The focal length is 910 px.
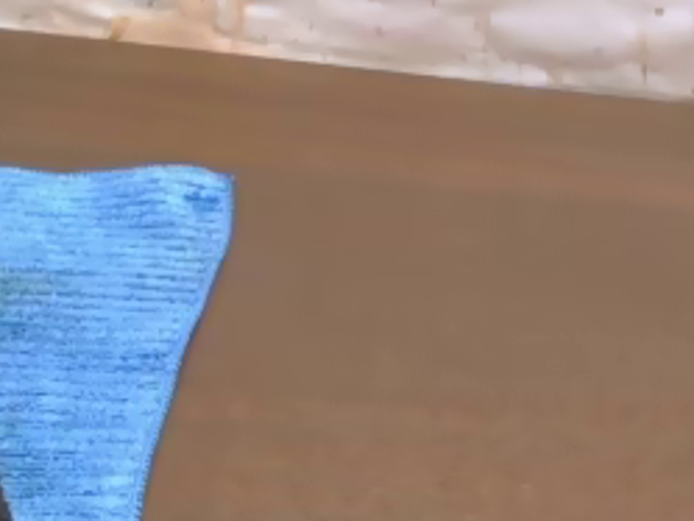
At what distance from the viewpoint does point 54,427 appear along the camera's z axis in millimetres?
330

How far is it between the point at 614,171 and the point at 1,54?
388 millimetres

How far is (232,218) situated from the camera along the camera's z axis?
1.476 ft

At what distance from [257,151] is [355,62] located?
14.6cm

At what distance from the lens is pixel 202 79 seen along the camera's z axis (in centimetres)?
57.5

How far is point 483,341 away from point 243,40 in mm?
319

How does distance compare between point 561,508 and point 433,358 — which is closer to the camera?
point 561,508

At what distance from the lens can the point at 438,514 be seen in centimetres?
31.4

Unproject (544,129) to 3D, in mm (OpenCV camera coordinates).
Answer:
(126, -83, 559)

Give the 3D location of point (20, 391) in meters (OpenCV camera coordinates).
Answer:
(-0.117, 0.047, 0.343)

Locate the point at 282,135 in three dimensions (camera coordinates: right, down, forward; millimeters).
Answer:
(-36, -73, 524)

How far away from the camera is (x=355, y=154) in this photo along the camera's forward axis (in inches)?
20.14

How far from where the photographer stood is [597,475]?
33.2cm

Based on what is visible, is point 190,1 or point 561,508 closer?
point 561,508

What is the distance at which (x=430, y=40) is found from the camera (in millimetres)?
605

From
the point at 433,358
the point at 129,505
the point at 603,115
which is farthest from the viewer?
the point at 603,115

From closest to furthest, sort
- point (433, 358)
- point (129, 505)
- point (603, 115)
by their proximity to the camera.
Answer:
point (129, 505)
point (433, 358)
point (603, 115)

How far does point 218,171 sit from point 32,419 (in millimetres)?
189

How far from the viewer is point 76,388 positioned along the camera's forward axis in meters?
0.346

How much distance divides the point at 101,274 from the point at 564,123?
12.25 inches

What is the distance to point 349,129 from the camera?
1.762ft

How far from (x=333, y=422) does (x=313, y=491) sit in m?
0.034
